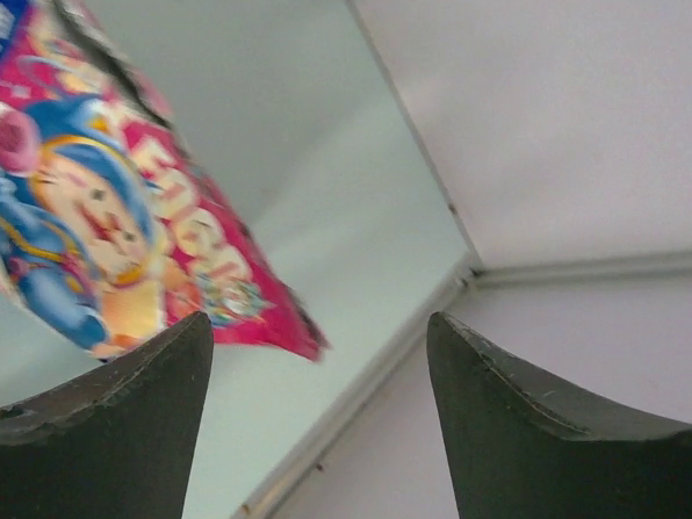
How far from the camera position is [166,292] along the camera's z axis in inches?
9.77

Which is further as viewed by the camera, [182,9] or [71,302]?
[182,9]

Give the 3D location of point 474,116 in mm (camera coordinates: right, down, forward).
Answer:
(173, -194, 688)

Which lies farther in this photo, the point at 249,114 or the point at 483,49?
the point at 483,49

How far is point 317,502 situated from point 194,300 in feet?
1.396

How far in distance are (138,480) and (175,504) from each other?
26 mm

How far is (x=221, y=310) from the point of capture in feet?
0.783

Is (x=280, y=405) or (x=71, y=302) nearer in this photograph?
(x=71, y=302)

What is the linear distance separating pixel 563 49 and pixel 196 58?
16.11 inches

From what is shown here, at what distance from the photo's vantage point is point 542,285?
2.440 ft

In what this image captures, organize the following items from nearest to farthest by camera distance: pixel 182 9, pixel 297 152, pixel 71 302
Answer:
pixel 71 302, pixel 182 9, pixel 297 152

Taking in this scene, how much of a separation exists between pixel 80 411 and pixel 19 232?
0.850 ft

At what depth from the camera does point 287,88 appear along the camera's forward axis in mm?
601

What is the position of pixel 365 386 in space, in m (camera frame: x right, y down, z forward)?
(0.024, 0.161, 0.638)

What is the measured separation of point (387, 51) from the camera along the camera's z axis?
0.708 metres

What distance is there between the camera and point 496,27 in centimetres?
60.5

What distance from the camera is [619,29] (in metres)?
0.536

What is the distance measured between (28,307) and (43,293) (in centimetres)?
2.3

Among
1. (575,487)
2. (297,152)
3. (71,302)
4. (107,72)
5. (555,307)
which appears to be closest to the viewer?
(575,487)

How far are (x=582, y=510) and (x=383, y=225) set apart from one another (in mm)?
624

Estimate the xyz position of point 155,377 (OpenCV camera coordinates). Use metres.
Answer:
(-0.038, 0.024, 0.098)

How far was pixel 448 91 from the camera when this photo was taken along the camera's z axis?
2.260ft

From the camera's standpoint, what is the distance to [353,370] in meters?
0.624
